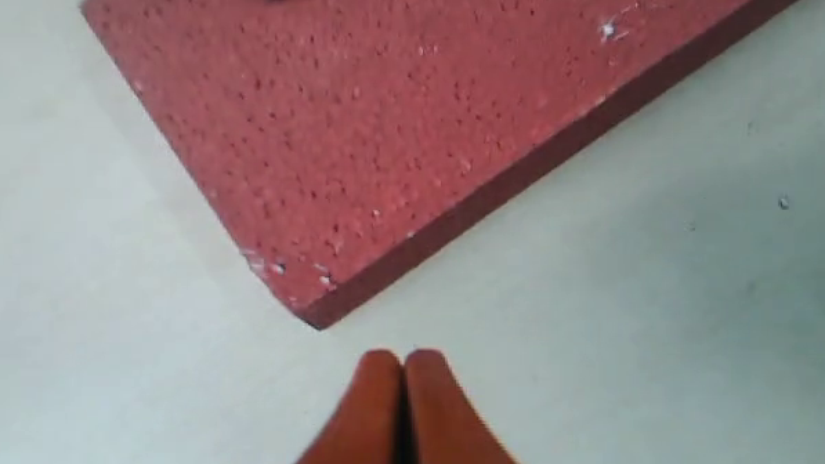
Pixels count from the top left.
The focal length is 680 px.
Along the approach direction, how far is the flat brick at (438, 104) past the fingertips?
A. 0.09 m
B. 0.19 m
A.
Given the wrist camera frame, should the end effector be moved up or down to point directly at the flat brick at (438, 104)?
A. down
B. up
B.
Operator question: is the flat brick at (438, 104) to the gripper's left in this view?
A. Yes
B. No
B.
